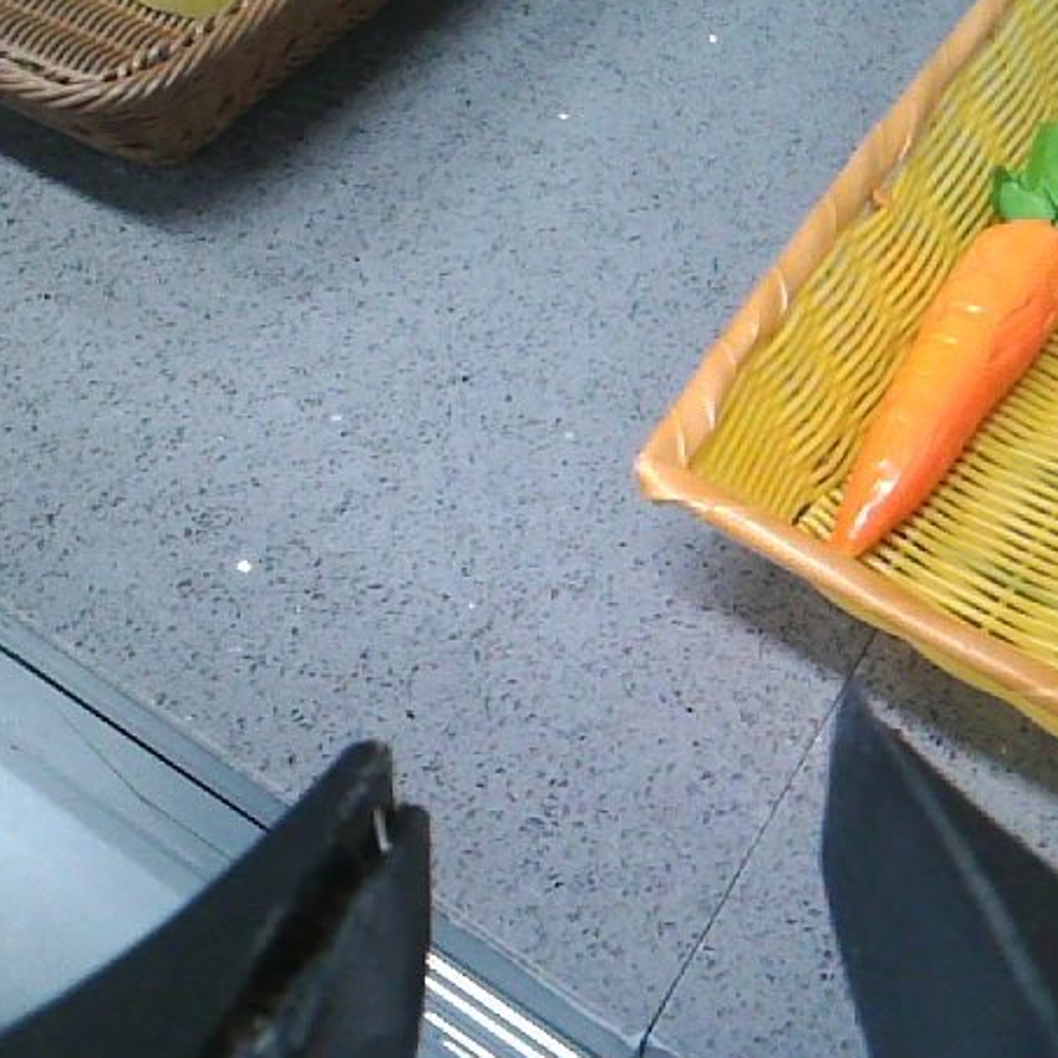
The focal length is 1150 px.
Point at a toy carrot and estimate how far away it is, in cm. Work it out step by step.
Pixel: (1000, 302)
Edge pixels: (939, 287), (1039, 347)
Size in pixels = sqrt((1039 - 939)^2 + (347 - 287)^2) = 117 px
Physical size ≈ 3.7 cm
Depth = focal length * physical size / size in pixels = 1150 * 3.7 / 117 = 36.4 cm
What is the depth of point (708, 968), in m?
0.29
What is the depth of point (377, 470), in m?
0.38
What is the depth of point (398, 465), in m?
0.38
